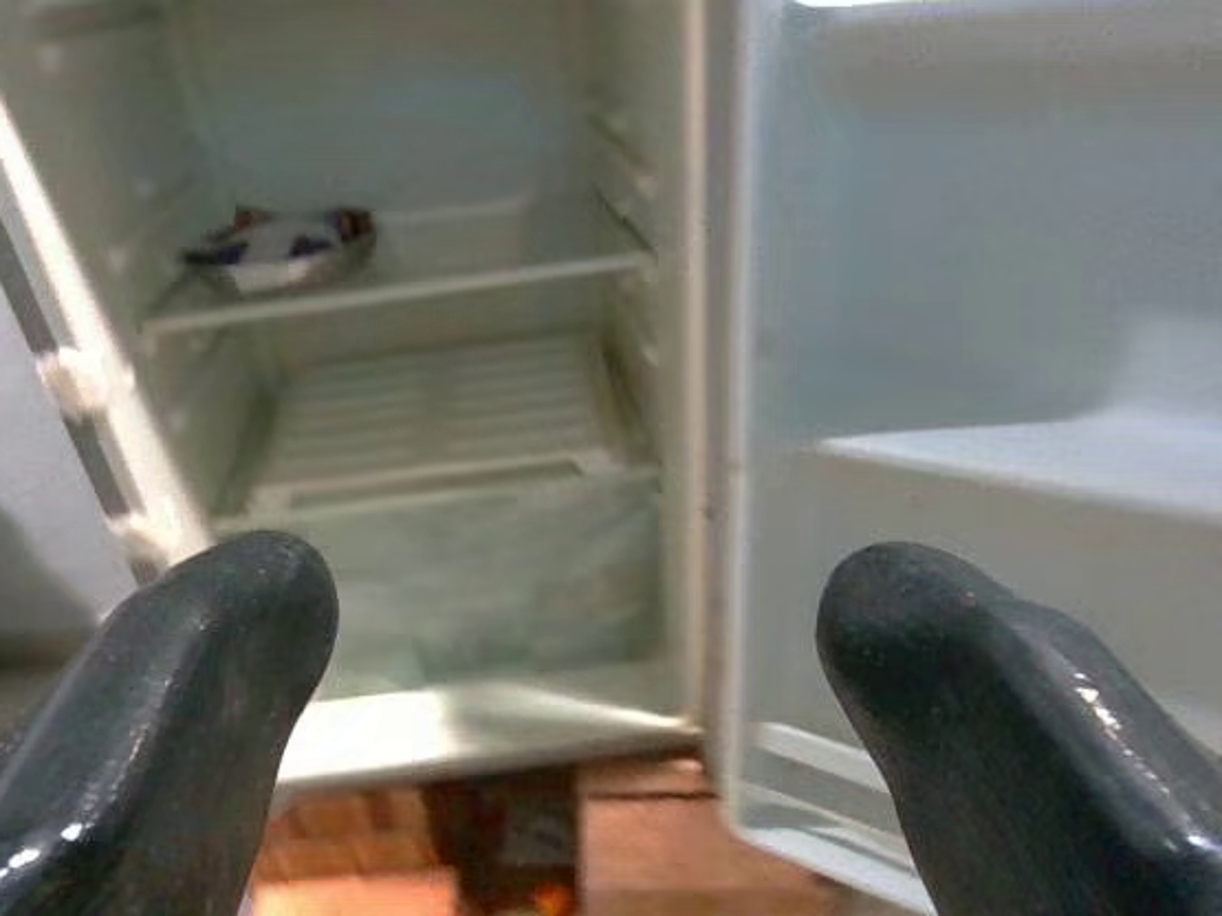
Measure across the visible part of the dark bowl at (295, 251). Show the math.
Physical size ≈ 14.4 cm
Edge pixels: (181, 254), (370, 250)
Apparent size = sqrt((370 - 181)^2 + (254 - 250)^2) = 189 px
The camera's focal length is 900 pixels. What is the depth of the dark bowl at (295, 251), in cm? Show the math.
Distance from the camera = focal length * physical size / apparent size = 900 * 14.4 / 189 = 68.6 cm
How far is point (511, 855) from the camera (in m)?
0.941
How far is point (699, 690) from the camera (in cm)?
74.4
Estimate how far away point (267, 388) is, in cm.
87.4
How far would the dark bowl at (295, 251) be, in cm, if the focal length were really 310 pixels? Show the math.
Distance from the camera = focal length * physical size / apparent size = 310 * 14.4 / 189 = 23.6 cm
